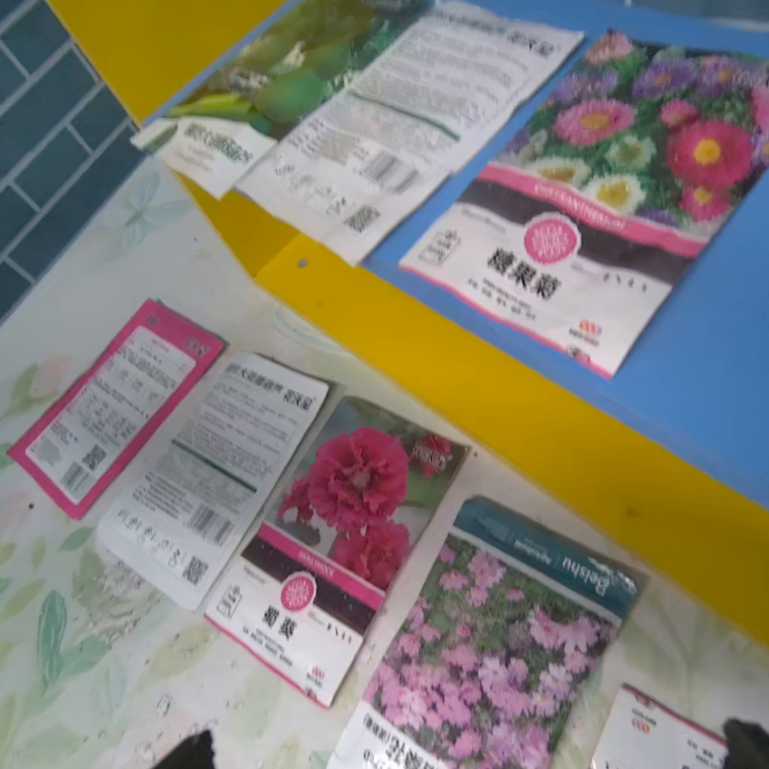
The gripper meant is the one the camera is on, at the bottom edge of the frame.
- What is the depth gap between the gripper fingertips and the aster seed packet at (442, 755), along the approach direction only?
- Approximately 11.9cm.
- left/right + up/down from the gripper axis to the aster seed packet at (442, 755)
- Left 0.9cm, then down 17.1cm.
